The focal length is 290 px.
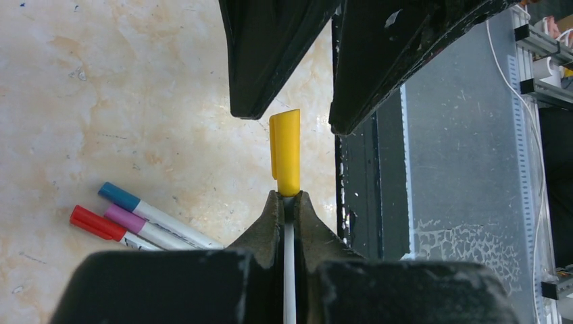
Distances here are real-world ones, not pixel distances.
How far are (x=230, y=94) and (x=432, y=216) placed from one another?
422mm

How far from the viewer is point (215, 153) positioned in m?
0.289

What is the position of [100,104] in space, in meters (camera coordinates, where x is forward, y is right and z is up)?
(0.244, -0.161, 0.049)

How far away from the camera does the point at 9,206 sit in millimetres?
209

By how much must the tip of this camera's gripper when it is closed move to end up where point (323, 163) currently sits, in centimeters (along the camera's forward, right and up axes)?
(20.6, 3.9, 1.8)

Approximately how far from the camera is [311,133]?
35.1 cm

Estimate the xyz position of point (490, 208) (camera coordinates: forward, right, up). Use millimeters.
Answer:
(529, 365, -86)

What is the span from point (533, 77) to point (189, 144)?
31.68 inches

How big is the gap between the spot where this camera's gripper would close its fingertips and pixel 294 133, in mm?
37

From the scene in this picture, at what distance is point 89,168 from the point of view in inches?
9.26

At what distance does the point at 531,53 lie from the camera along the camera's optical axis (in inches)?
27.33

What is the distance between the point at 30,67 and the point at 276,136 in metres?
0.224

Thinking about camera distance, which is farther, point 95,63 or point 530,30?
point 530,30

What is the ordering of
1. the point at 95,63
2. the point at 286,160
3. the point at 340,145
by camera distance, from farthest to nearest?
1. the point at 340,145
2. the point at 95,63
3. the point at 286,160

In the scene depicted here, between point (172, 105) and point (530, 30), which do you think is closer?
point (172, 105)

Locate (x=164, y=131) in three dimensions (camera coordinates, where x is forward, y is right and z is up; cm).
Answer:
(26.7, -11.6, 2.8)

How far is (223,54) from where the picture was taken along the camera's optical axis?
0.999 ft

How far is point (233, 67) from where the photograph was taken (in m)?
0.109

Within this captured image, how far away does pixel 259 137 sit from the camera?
12.44 inches

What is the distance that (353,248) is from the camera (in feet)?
1.192

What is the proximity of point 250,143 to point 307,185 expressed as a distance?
3.29 inches

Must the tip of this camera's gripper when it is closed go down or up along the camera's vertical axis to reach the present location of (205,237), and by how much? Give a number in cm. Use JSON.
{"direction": "down", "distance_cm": 5.0}

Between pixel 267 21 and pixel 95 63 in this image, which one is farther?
pixel 95 63

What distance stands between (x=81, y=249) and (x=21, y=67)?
147 millimetres

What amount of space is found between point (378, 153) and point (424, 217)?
0.414 ft

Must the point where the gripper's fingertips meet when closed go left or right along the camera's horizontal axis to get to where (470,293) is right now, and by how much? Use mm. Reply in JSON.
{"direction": "right", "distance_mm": 19}

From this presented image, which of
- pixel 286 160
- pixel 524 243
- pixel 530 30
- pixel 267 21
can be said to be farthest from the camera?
pixel 530 30
